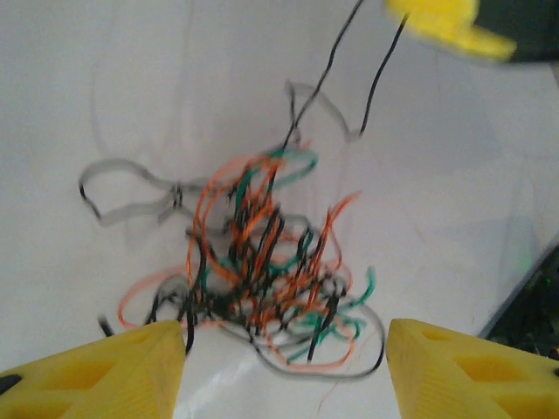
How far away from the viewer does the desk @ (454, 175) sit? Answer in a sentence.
I'd say 0.353 m.
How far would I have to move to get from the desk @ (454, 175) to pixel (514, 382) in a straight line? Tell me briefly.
Just about 0.331 m.
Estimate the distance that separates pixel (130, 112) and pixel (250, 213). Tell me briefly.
0.092 m or so.
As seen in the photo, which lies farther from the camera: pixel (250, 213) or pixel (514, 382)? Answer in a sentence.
The farther one is pixel (250, 213).
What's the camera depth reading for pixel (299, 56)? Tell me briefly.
About 0.274 m from the camera.
